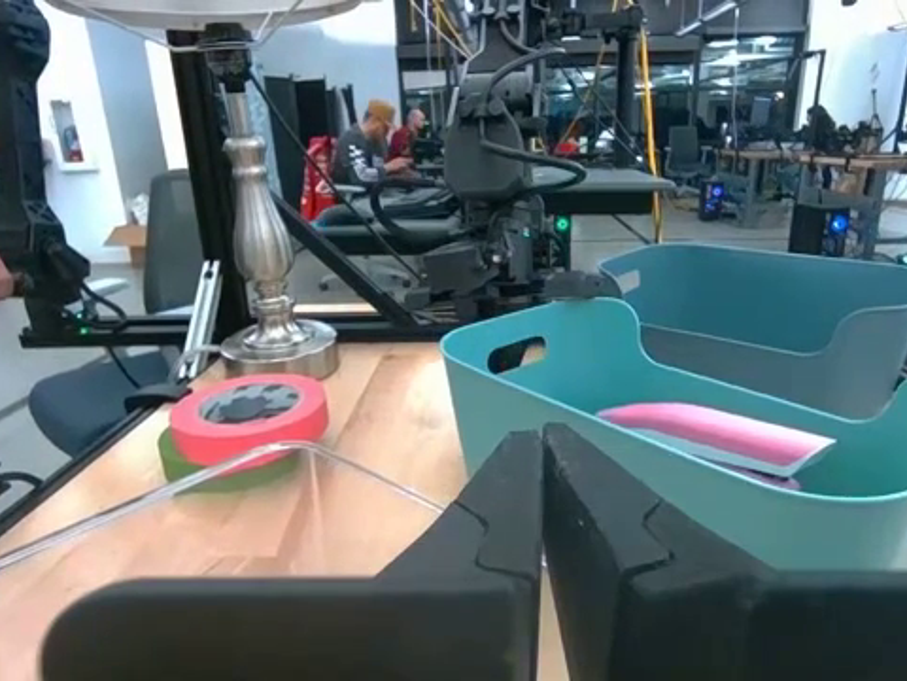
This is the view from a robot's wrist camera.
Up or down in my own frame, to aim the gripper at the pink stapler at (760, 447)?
Down
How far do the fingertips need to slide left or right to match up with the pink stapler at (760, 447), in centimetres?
Right 15 cm
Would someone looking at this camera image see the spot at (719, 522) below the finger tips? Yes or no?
Yes
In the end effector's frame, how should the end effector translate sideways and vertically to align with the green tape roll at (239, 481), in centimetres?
Left 19 cm; down 20 cm
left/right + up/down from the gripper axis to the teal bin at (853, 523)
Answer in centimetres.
Right 12 cm; down 8 cm
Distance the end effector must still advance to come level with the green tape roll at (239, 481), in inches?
12 in
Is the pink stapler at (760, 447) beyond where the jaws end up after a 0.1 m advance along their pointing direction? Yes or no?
Yes
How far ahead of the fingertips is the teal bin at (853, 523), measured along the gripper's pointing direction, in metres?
0.08 m
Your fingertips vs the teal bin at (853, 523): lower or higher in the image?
Higher
